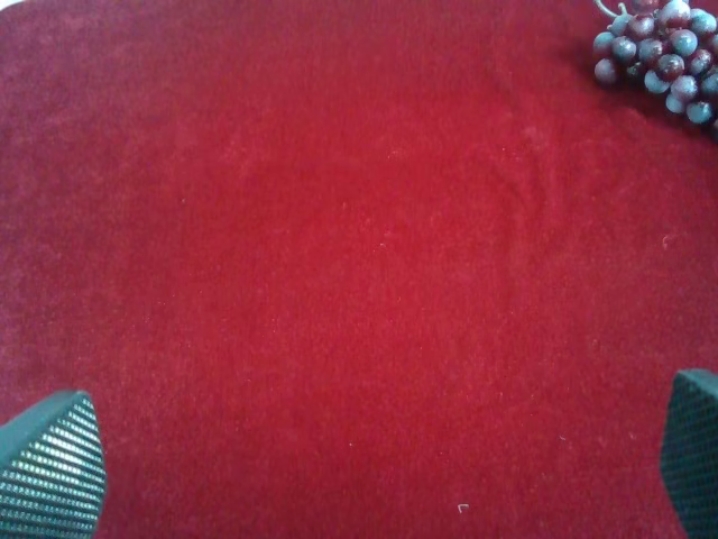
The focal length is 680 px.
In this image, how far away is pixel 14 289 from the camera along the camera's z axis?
0.434 metres

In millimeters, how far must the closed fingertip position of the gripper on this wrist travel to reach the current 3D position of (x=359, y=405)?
267

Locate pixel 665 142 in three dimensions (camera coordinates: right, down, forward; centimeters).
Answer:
(21.3, -9.1, 48.5)

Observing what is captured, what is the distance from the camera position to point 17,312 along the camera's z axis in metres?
0.423

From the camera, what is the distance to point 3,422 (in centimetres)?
38.3

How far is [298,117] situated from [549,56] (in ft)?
0.664

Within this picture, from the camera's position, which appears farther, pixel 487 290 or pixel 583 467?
pixel 487 290

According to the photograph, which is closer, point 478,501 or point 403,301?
point 478,501

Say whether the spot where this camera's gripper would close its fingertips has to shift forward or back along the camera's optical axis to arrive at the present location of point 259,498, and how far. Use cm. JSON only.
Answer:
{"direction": "forward", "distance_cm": 23.6}

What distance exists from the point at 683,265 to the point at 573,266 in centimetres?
6.7

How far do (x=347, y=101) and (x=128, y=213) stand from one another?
180 millimetres

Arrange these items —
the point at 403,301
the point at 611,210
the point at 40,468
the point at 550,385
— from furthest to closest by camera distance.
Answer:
the point at 611,210, the point at 403,301, the point at 550,385, the point at 40,468

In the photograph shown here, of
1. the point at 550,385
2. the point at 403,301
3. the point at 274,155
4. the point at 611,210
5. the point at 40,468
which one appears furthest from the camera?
the point at 274,155

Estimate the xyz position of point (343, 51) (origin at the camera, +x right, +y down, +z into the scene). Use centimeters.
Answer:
(-1.5, -17.7, 55.3)

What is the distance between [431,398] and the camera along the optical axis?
15.10 inches

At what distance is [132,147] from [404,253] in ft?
0.710

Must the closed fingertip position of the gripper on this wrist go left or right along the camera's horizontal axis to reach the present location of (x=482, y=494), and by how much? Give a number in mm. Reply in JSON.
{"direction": "right", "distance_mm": 58}

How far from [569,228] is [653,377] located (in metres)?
0.110

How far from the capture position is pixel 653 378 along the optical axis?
15.20 inches

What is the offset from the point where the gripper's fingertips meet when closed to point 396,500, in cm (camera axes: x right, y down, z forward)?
(1.4, 9.0, 23.3)

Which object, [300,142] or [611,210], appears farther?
[300,142]

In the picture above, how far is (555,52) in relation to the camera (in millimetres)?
541

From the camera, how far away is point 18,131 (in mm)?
511

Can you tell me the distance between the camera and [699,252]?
1.419 ft

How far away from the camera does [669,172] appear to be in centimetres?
47.0

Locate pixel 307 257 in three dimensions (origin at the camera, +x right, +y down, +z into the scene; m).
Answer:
(-0.035, -0.009, 0.440)

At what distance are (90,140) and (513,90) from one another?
12.43 inches
